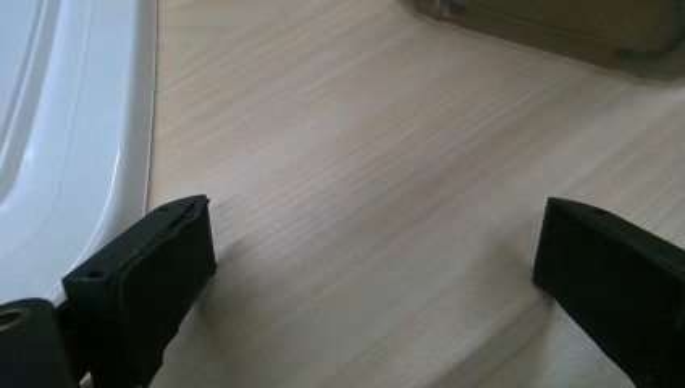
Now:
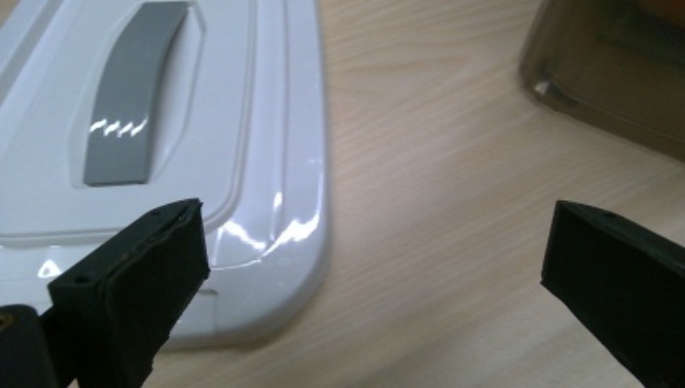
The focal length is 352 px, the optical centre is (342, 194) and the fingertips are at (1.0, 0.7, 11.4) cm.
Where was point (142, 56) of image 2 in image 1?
out of view
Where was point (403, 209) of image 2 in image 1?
[245, 164]
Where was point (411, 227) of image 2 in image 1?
[254, 185]
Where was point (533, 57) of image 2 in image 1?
out of view
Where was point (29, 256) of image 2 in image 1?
out of view
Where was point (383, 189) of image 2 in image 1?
[221, 143]
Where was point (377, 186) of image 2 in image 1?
[213, 141]
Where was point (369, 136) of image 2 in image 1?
[207, 80]
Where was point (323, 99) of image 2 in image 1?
[143, 40]
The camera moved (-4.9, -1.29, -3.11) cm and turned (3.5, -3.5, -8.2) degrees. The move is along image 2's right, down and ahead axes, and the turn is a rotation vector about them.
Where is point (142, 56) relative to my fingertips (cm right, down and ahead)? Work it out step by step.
Same point in image 1: out of view, so can't triangulate
Depth ≈ 16.7 cm
Right of the camera = (x - centre x) * depth / focal length = (142 - 342) * 16.7 / 352 = -9.5 cm
Down from the camera = (y - centre y) * depth / focal length = (56 - 194) * 16.7 / 352 = -6.5 cm
From the fingertips = (right, down, depth) - fingertips = (-9.5, -6.5, 16.7) - (1.0, 0.7, 11.4) = (-10.5, -7.2, 5.3) cm
Would the fingertips close on that exact spot? no
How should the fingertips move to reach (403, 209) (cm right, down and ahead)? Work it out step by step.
Same point in image 1: (245, 164)
Lens distortion: small
Without the rotation = (245, 164) rotated by (-3.5, 3.5, 8.2) degrees = (272, 174)
Parallax in x = 272 - 403 = -131 px
Pixels from centre = 272 - 342 = -70 px
Depth = (focal length * move right - pixels from centre * move ahead) / parallax = (352 * (-4.9) - (-70) * (-3.11)) / (-131) = (-1724.8 - 217.7) / (-131) = -1942.5 / (-131) = 14.8 cm
Right of the camera = (x - centre x) * depth / focal length = (403 - 342) * 14.8 / 352 = 2.6 cm
Down from the camera = (y - centre y) * depth / focal length = (209 - 194) * 14.8 / 352 = 0.6 cm
From the fingertips = (right, down, depth) - fingertips = (2.6, 0.6, 14.8) - (1.0, 0.7, 11.4) = (1.6, -0.1, 3.4) cm
Would the fingertips close on that exact spot? no
